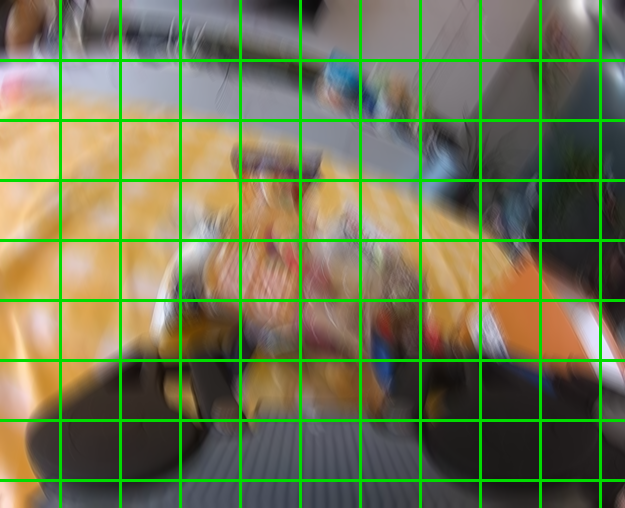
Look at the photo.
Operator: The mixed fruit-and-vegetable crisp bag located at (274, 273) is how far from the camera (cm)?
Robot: 12.0
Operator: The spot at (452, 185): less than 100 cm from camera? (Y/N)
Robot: N
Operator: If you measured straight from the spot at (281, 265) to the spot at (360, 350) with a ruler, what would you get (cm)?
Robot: 5.4
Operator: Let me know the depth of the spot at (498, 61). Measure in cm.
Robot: 125.7
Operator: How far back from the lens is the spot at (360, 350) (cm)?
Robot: 13.0
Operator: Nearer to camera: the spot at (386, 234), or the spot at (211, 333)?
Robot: spot at (211, 333)
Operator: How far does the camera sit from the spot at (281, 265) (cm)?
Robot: 12.3
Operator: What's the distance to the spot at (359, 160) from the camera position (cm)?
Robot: 151.0
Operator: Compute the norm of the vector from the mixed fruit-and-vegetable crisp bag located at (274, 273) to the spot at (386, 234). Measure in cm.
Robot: 18.8
